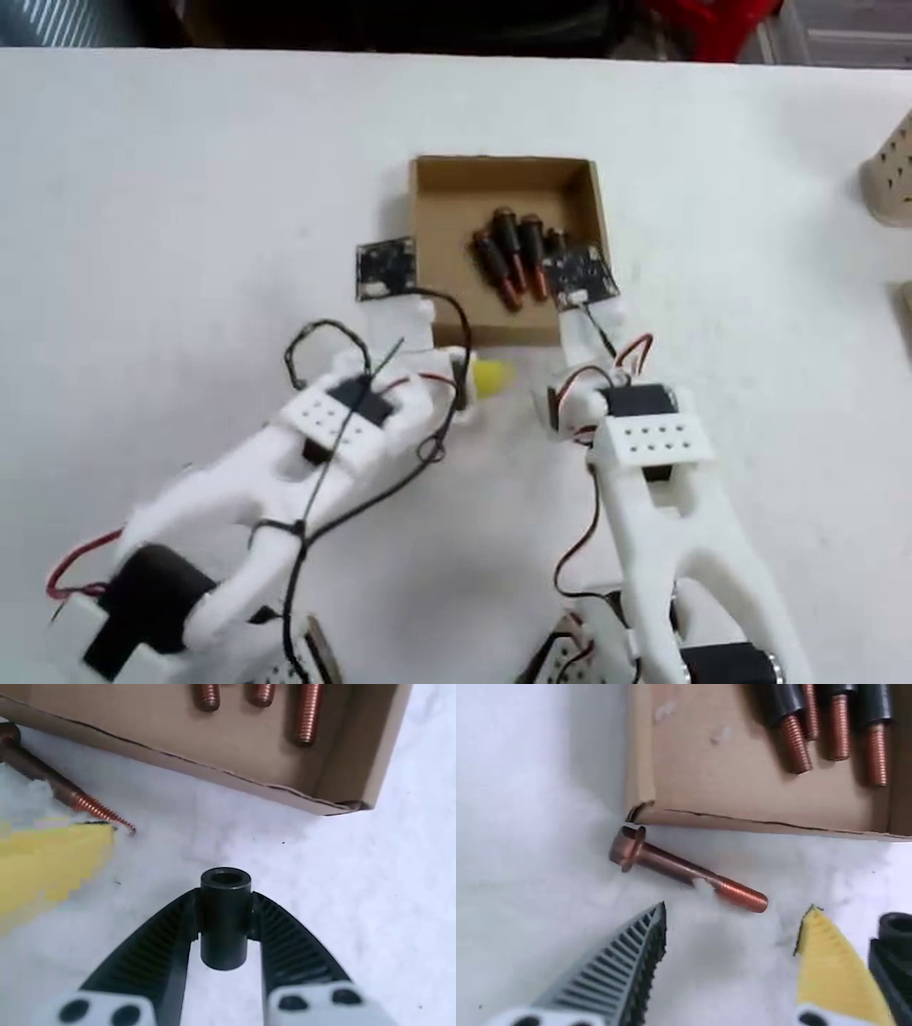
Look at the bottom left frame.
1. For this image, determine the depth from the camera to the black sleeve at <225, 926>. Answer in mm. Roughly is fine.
121 mm
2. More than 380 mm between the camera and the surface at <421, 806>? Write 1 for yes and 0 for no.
0
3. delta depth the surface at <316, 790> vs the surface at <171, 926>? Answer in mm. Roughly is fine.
44 mm
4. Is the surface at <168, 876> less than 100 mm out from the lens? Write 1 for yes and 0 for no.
0
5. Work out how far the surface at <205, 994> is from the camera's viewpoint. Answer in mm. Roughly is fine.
154 mm
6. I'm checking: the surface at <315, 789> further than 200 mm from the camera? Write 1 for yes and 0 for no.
0
